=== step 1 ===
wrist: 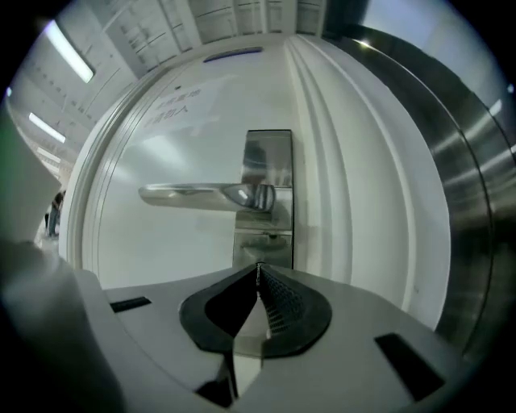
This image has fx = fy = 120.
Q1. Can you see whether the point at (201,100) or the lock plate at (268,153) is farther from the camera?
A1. the point at (201,100)

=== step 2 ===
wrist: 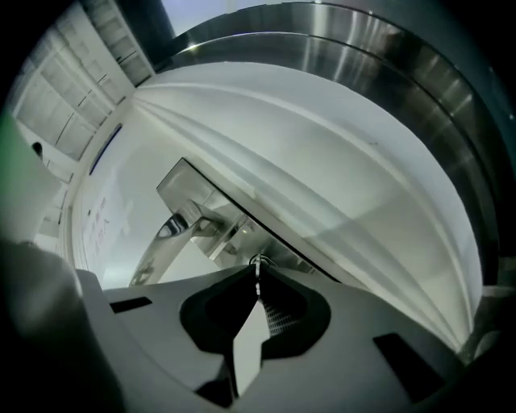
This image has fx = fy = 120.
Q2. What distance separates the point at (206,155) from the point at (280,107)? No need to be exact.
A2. ~105 millimetres

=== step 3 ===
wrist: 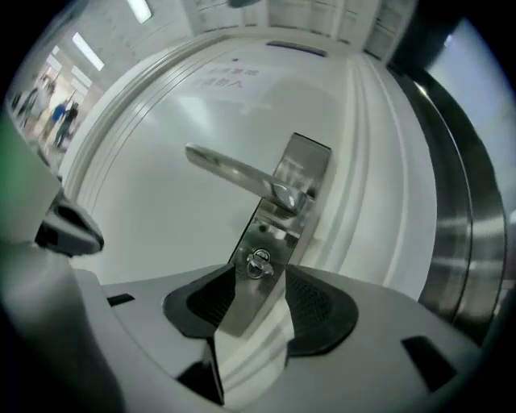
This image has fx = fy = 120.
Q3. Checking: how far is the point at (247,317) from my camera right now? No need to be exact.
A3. ~128 millimetres

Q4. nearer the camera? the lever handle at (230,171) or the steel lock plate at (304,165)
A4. the lever handle

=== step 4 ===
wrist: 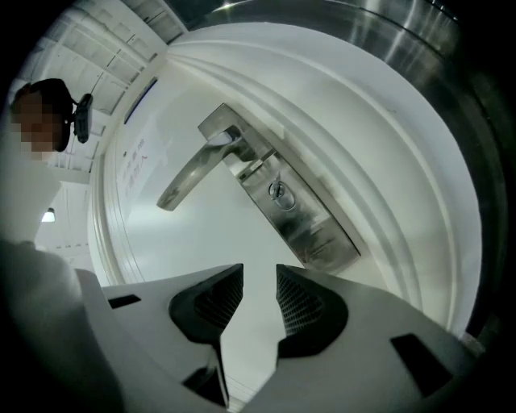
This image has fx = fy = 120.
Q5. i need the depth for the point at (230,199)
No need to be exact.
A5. ~177 millimetres

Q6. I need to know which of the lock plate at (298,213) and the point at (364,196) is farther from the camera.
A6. the lock plate at (298,213)

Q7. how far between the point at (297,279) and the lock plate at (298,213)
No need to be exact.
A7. ~81 millimetres

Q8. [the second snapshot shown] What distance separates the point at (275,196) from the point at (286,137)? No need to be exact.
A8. ~62 millimetres

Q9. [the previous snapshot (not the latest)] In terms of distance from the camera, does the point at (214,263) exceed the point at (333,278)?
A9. yes

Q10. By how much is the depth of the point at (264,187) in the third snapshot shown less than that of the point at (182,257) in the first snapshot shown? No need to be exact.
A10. 45 millimetres

